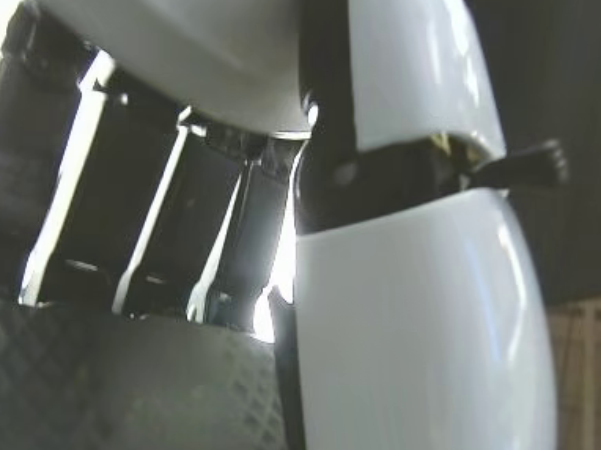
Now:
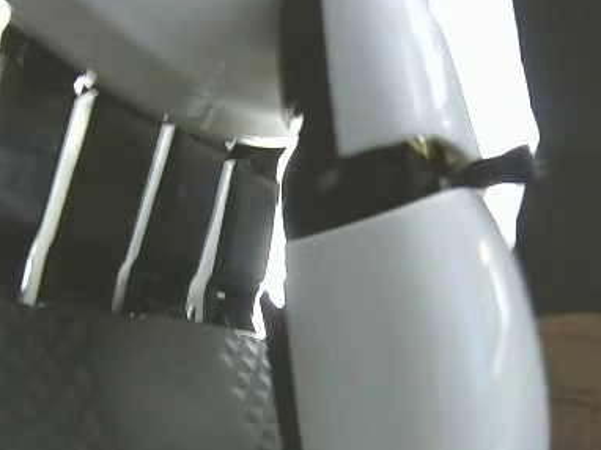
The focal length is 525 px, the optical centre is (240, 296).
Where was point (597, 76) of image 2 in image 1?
[521, 79]
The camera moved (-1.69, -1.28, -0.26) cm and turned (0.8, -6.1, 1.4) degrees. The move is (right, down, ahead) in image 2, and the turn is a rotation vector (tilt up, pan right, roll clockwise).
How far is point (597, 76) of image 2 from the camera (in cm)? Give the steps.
Same point in image 1: (521, 79)
Lens distortion: too large to triangulate
Depth by eye ≈ 81.3 cm
